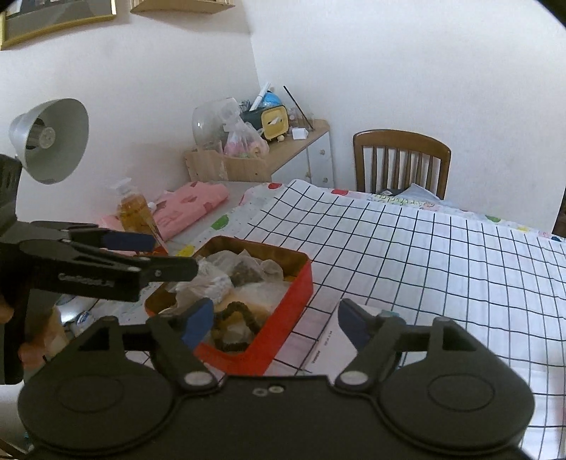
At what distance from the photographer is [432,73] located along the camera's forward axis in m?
0.788

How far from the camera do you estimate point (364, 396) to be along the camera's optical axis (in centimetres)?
5.0

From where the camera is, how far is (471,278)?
1.112 feet

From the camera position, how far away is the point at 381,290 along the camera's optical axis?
36.7 centimetres

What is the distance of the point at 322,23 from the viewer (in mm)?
865

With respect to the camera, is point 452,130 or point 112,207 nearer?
point 112,207

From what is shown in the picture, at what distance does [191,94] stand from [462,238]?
3.189ft

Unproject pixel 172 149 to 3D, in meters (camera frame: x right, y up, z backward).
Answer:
(-0.368, 0.327, -0.842)

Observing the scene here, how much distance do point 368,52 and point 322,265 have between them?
3.295 ft

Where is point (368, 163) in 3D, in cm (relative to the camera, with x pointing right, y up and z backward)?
(42.8, 36.6, -114.6)

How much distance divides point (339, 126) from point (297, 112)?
20.8cm

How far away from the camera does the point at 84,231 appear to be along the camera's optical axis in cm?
19.1

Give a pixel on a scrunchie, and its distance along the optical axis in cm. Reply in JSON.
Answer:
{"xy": [235, 327], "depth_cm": 30.9}

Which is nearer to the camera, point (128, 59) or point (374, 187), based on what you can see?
point (128, 59)

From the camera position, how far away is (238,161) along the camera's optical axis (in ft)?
2.527

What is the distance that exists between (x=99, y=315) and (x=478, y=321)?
0.635m

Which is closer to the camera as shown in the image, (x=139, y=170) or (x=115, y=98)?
(x=115, y=98)

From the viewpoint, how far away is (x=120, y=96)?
2.001 feet
